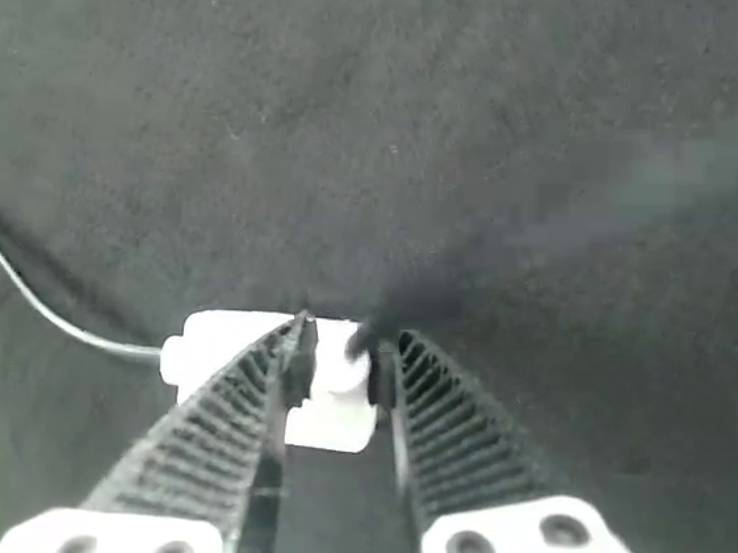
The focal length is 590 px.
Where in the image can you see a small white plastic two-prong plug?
(328,418)

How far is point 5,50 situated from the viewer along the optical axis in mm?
159

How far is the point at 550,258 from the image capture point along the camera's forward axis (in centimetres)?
14.3

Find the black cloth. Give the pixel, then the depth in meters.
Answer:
(549,109), 0.139 meters

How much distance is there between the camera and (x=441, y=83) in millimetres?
142

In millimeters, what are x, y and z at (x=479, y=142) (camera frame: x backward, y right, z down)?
(-143, 27, -32)

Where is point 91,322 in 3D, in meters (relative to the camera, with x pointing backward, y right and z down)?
(-0.164, -0.076, 0.012)

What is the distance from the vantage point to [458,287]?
0.147 meters

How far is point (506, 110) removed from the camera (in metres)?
0.141

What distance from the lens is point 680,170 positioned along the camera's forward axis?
0.449ft

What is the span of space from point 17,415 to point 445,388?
130 millimetres

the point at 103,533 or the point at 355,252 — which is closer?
the point at 103,533

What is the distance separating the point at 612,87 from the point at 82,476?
6.75 inches

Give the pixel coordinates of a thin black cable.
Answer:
[37,300]

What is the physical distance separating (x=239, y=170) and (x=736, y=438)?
0.448 ft

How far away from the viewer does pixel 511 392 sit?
0.486 ft

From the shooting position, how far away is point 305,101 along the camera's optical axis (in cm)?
14.8

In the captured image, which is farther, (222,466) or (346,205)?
(346,205)

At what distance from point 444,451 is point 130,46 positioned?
12.9cm

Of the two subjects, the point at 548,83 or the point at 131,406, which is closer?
the point at 548,83
